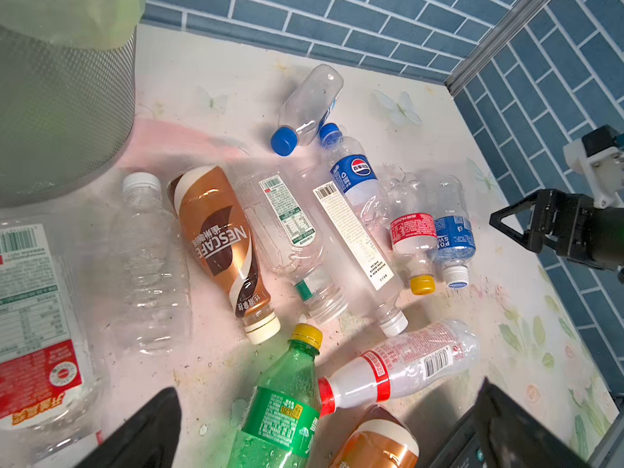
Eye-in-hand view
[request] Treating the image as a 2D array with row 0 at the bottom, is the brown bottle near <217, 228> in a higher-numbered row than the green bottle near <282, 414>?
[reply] yes
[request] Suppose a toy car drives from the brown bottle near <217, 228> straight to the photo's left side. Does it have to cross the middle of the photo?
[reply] no
